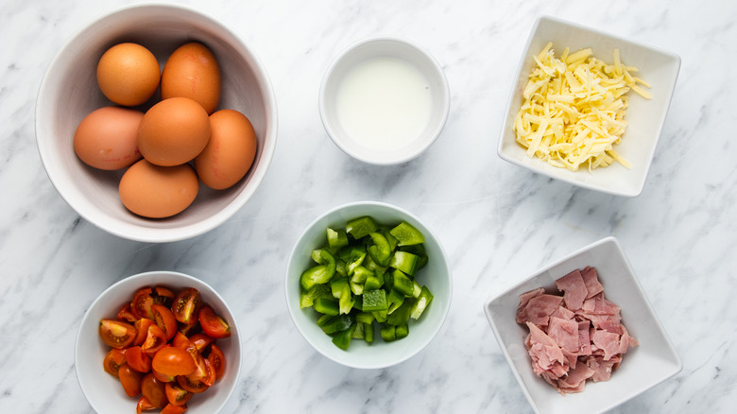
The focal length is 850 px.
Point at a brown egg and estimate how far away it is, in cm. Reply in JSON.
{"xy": [227, 150], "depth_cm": 57.0}
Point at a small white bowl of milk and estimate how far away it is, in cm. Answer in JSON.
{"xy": [384, 100], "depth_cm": 64.2}
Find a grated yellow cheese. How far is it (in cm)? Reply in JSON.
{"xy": [575, 109], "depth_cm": 62.8}
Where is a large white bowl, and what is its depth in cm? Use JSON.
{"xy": [85, 97], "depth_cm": 58.9}
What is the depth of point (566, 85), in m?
0.634
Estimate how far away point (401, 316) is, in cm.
61.5
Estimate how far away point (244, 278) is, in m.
0.651
